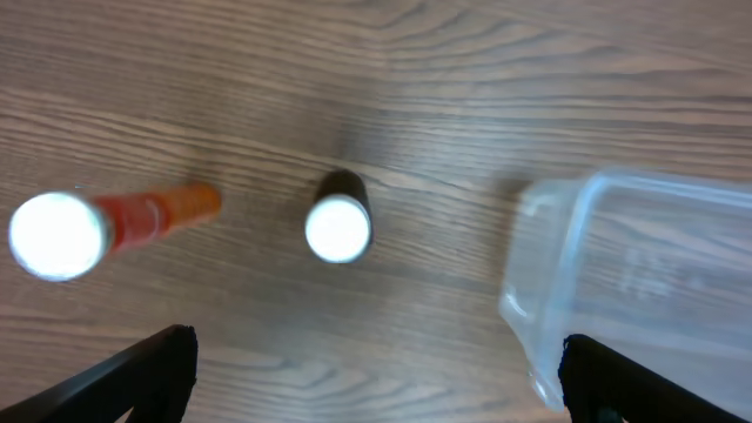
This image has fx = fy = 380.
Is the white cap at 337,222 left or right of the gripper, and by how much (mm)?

left: 17mm

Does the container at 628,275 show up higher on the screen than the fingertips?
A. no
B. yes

B.

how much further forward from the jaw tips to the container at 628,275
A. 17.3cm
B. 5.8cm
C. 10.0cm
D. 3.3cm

A.

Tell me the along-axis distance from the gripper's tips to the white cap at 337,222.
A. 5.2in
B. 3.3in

B.

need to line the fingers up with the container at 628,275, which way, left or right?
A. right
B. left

A.

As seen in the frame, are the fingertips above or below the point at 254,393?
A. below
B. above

B.

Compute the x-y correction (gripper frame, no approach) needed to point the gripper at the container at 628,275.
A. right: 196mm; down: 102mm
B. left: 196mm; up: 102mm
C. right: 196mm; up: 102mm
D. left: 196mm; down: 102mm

A.

